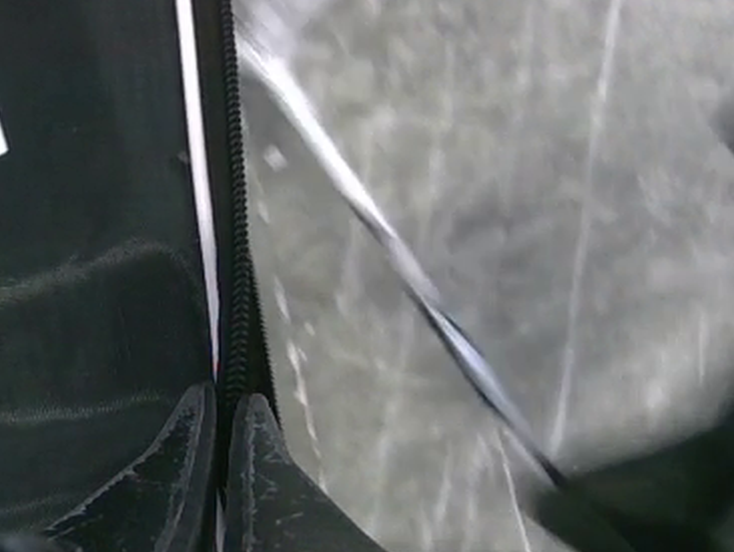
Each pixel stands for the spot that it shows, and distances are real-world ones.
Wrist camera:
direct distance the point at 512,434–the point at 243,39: 7.3 inches
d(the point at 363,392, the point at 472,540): 3.1 inches
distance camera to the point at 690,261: 14.6 inches
